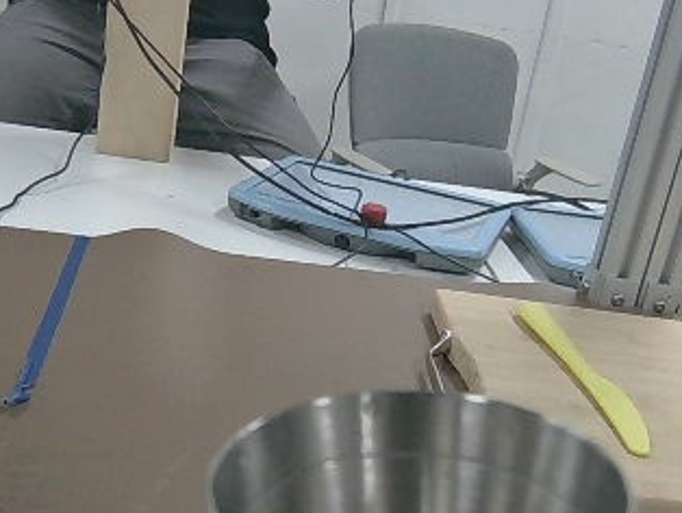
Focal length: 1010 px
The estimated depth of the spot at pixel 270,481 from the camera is 12.8 cm.
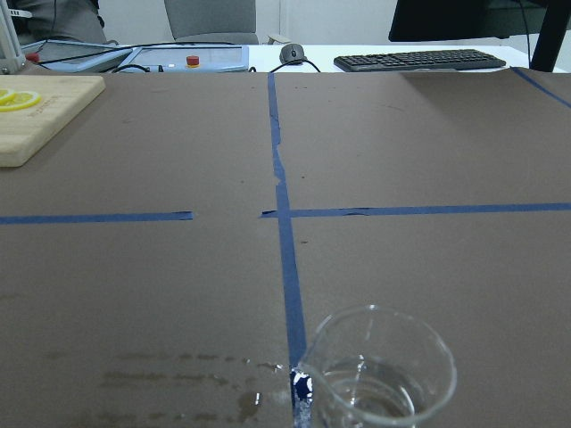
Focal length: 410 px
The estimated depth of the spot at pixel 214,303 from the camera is 24.5 cm.
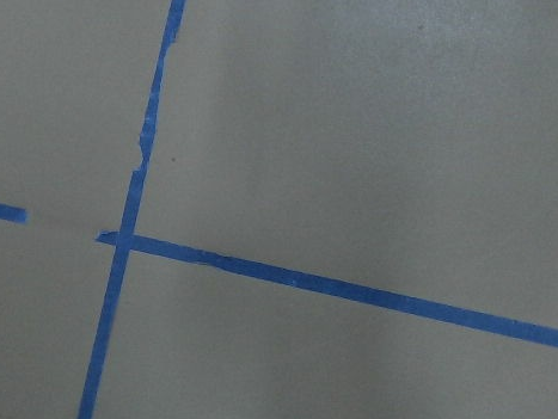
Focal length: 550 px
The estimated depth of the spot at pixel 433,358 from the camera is 32.7 cm.
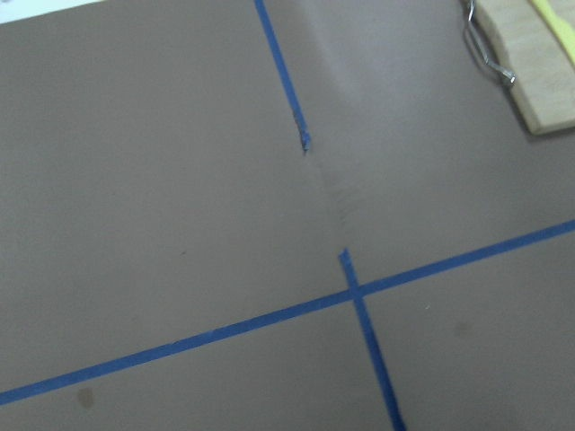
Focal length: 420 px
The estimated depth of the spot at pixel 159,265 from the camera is 38.9 cm.
